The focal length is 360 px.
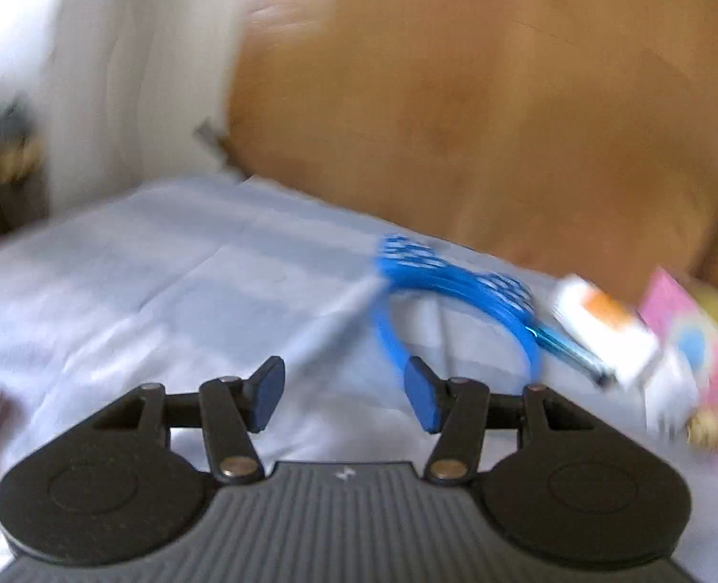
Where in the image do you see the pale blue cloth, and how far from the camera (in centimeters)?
(161, 278), 23.1 centimeters

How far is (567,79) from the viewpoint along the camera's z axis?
29.0cm

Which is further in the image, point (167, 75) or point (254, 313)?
point (167, 75)

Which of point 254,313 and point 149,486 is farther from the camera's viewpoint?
point 254,313

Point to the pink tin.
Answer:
[694,341]

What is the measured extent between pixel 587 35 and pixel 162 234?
1.616 ft

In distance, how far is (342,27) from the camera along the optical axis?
0.317m

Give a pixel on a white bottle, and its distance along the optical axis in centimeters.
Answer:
(603, 331), 24.5 centimeters

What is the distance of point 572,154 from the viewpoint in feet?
1.101

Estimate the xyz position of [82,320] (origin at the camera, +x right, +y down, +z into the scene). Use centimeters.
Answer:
(-17.3, 1.9, 17.4)

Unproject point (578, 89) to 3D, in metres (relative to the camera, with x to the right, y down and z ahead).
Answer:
(0.246, -0.220, 0.291)

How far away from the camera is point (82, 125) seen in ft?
1.147

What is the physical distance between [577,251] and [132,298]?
1.592 ft

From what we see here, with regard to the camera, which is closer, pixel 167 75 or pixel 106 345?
pixel 106 345

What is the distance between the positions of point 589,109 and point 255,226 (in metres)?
0.392

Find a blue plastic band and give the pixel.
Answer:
(452, 294)

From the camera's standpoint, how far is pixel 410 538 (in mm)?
46

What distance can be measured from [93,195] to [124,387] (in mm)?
438

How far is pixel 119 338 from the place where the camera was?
173 millimetres

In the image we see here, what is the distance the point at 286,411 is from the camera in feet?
0.536

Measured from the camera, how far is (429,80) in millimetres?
331
